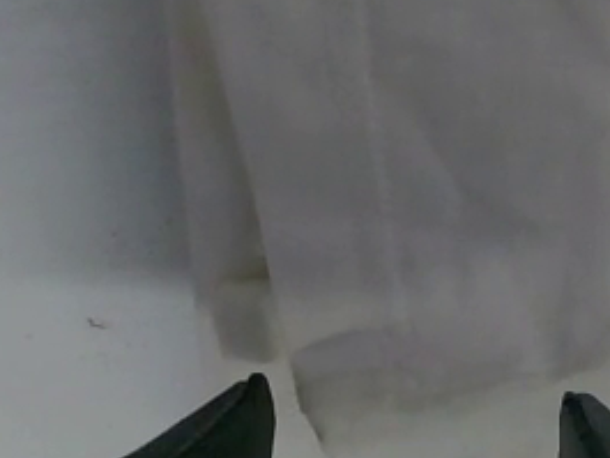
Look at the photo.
- Camera-to-folded hem located at (408, 353) range? [inches] Roughly is fine. Say it as you would aloud.
- seven inches
- What's the camera's distance to point (104, 182)? [inches] Roughly is fine. Say it as you would aloud.
- six inches
- What depth does the camera see point (383, 422) at? [inches] Roughly is fine. Say it as you would aloud.
- seven inches
- What is the direct line distance between point (104, 182) and point (588, 426)? [inches] Roughly is fine. Say it as you would aloud.
- three inches
- Depth reading at point (252, 72)? [inches] Roughly is fine. Say it as you would aloud.
- six inches
- Checking: how far is point (256, 84) from my camera right now? [inches] Roughly is fine. Say it as you would aloud.
- six inches
- please estimate depth for point (588, 426)
[inches] Roughly is fine. Say it as you would aloud.
- five inches
